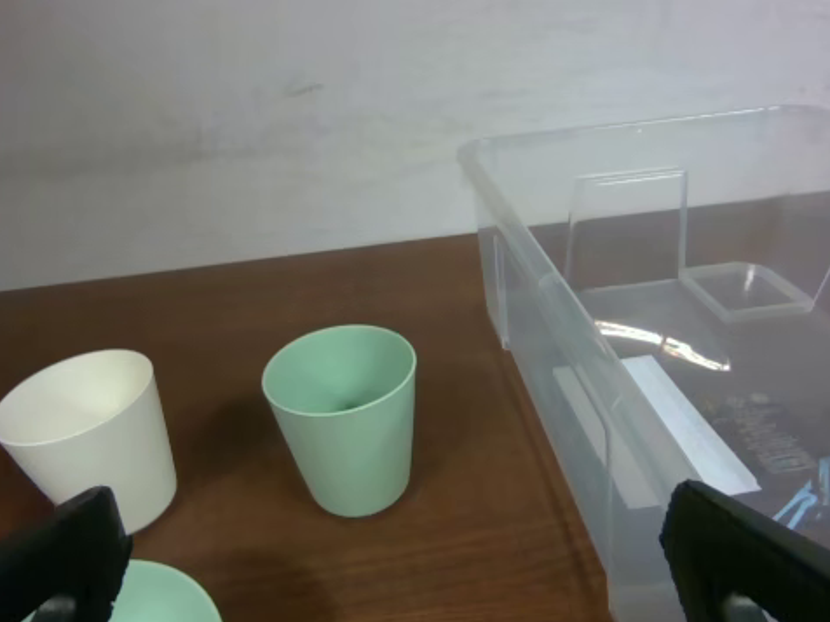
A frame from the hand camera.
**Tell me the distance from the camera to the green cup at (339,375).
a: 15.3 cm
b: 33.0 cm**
b

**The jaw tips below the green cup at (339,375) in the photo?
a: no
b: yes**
b

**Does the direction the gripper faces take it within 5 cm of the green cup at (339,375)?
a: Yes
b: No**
b

